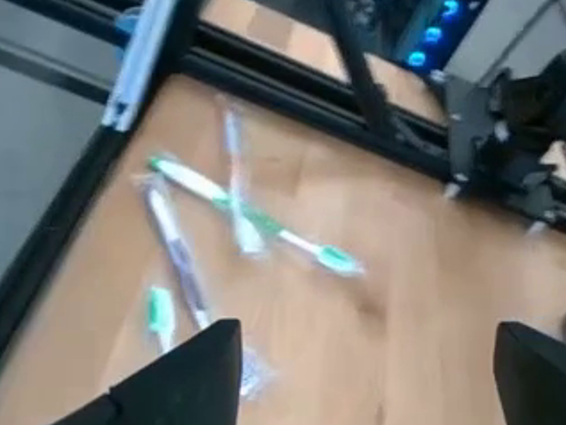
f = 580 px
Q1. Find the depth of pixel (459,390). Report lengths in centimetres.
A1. 43.1 centimetres

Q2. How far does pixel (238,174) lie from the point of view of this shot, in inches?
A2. 19.7 inches

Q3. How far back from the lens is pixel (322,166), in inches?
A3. 21.8 inches

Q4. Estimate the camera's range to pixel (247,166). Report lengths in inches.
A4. 20.4 inches

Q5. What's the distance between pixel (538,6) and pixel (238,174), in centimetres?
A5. 382.7 centimetres

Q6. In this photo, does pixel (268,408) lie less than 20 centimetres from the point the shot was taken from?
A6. Nope

